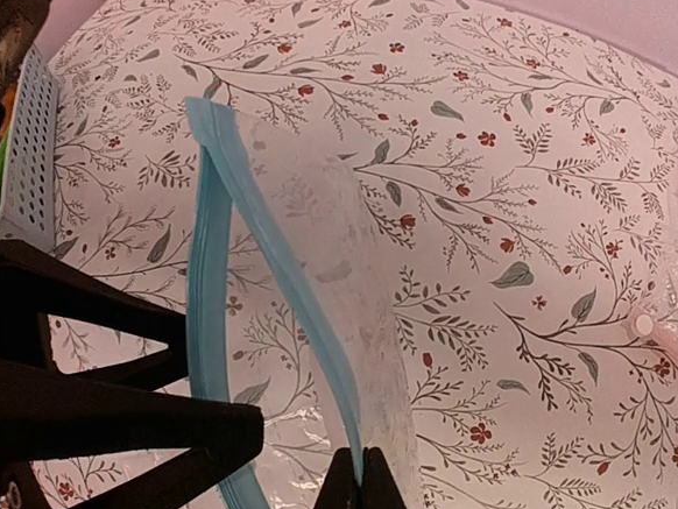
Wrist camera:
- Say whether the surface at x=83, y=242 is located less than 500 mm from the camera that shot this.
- Yes.
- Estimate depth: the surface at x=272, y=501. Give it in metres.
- About 0.224 m.
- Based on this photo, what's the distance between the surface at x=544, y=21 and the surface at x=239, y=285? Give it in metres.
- About 0.458 m.
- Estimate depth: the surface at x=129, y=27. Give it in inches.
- About 17.3 in.
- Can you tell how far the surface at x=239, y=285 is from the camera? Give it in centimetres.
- About 28.4 cm.
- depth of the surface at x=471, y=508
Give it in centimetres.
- About 21.2 cm.
